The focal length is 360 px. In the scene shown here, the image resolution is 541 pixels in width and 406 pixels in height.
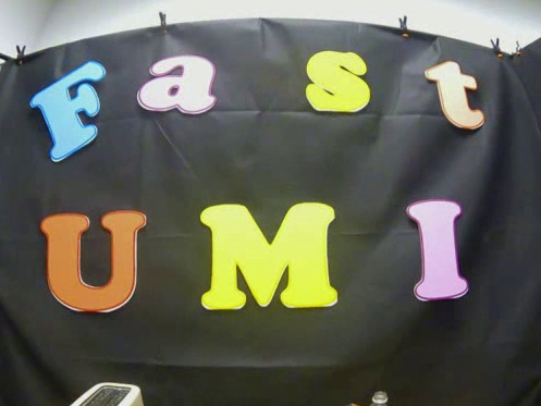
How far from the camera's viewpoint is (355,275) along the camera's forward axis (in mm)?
861

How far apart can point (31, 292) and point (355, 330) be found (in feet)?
3.019

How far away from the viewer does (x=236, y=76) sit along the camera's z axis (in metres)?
0.977

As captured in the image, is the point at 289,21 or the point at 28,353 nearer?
the point at 28,353

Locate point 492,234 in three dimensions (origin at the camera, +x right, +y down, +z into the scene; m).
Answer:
(0.646, 0.073, 0.866)

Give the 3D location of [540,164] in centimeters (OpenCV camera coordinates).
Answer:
(89.9, -19.8, 91.2)

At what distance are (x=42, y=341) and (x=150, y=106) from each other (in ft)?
2.742

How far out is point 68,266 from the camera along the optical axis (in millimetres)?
829

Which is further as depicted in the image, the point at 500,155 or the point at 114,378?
the point at 500,155

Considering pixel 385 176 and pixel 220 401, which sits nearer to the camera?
pixel 220 401

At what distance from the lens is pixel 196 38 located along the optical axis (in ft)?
3.289

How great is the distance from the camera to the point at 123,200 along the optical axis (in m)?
0.888

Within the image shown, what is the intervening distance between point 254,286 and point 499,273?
69.6 centimetres

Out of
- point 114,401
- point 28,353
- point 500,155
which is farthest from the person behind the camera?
point 500,155

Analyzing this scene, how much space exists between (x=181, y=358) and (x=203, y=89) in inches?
33.57

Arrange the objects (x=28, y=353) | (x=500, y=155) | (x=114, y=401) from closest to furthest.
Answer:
1. (x=114, y=401)
2. (x=28, y=353)
3. (x=500, y=155)

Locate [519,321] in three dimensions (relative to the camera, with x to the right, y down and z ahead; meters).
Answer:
(0.742, 0.350, 0.775)

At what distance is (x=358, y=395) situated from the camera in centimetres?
78.7

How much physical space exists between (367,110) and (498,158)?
1.447ft

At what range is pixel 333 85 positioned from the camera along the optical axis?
38.84 inches

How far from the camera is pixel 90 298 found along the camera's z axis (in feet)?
2.666

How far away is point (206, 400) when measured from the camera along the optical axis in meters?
0.767

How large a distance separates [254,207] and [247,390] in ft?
1.800
